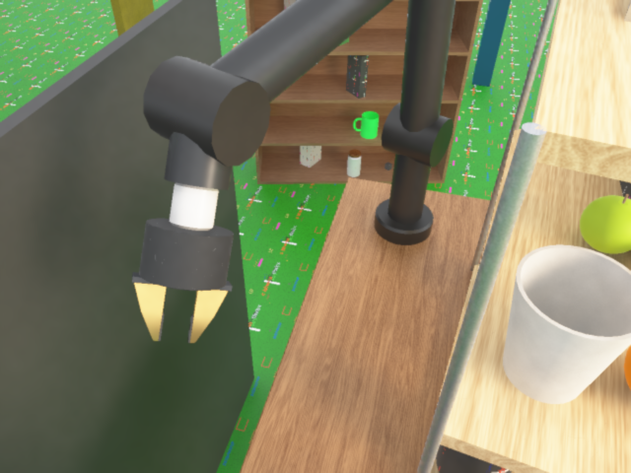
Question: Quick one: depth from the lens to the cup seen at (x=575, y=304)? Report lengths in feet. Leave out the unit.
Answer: 1.4

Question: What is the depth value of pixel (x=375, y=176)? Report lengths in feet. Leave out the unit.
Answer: 8.4

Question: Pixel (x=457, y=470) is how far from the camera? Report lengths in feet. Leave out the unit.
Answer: 2.0

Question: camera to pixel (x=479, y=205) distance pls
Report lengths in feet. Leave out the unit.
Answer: 3.5

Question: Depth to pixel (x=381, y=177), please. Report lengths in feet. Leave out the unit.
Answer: 8.4

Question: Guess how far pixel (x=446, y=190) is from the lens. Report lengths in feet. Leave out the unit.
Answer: 8.2

